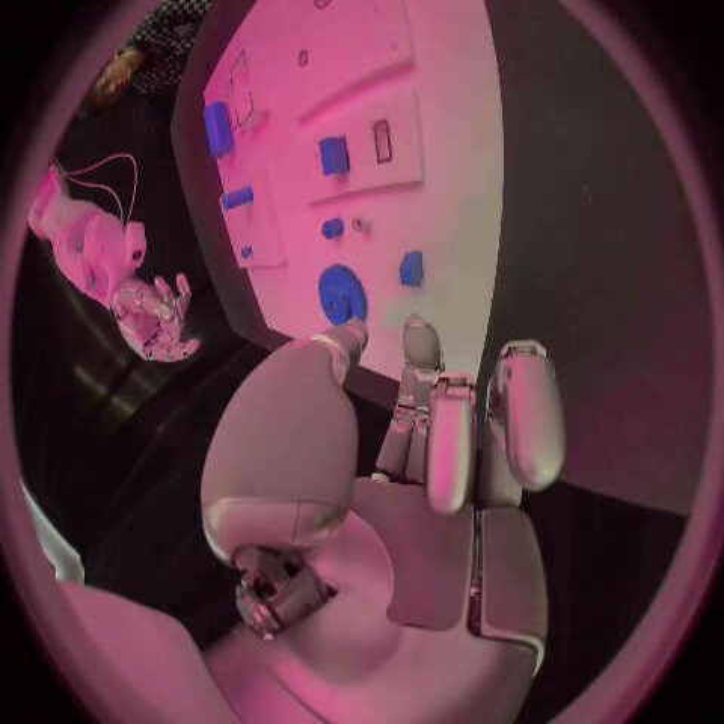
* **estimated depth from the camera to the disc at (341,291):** 19.7 centimetres
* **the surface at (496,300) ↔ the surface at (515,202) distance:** 5.9 centimetres
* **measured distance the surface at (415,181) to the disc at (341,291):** 10.9 centimetres
